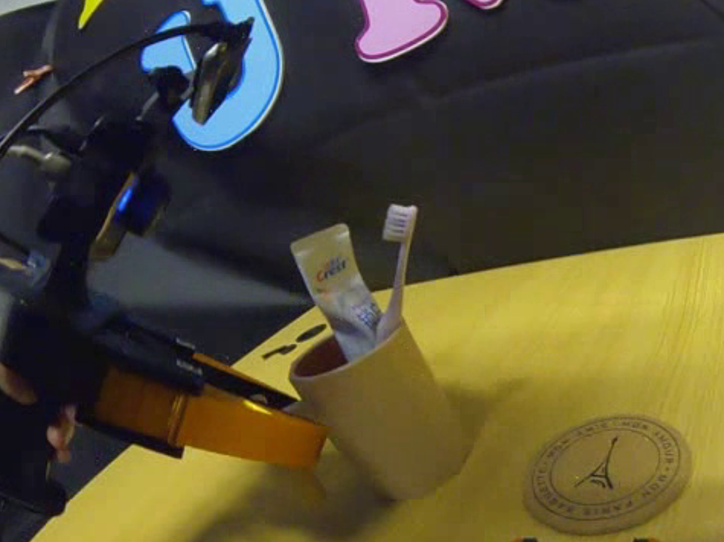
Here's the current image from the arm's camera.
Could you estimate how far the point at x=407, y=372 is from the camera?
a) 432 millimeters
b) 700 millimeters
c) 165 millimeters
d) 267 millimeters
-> d
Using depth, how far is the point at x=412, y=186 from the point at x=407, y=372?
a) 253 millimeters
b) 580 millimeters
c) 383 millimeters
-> c
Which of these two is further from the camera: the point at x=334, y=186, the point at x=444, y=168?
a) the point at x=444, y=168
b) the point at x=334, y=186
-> b
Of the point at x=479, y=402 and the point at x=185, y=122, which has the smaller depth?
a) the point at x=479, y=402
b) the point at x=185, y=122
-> a
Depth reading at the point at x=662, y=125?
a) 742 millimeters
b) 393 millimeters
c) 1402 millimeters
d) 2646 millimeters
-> b
